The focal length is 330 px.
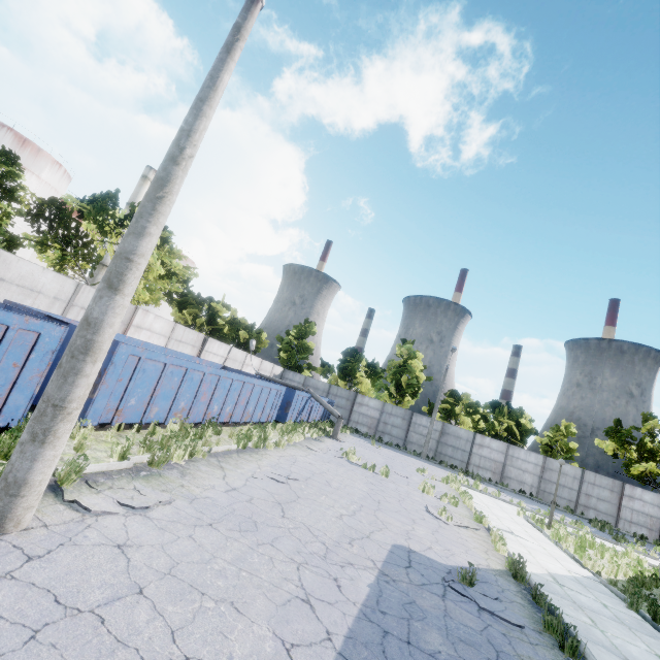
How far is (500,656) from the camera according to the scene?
4832 millimetres

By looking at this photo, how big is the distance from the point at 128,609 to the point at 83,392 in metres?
2.54

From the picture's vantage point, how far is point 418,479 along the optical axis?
17938 millimetres

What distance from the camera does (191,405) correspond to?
11.4 meters

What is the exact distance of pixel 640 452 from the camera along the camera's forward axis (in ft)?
102

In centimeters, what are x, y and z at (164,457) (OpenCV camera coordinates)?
(-369, 284, 735)

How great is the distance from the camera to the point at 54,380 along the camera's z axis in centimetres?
422

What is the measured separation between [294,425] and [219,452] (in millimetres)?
10215

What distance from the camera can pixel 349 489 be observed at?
11062 millimetres

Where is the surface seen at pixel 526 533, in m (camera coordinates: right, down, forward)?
(8.13, 8.42, 13.65)

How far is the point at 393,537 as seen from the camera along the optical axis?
8055 mm

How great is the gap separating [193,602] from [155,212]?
5010 mm

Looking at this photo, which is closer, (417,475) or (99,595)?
(99,595)

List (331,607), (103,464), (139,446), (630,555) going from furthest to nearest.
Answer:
(630,555) → (139,446) → (103,464) → (331,607)

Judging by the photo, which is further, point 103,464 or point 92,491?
point 103,464

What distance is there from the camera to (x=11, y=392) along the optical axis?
243 inches

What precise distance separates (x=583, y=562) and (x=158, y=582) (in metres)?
13.6

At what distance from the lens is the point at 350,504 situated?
9453 millimetres

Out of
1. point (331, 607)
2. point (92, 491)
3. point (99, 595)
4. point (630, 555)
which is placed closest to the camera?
point (99, 595)

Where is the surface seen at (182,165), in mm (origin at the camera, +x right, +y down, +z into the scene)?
(-2204, -2449, 4914)

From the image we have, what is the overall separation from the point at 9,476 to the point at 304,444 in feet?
43.7

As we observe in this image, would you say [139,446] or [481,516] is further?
[481,516]

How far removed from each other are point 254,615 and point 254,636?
0.33 m
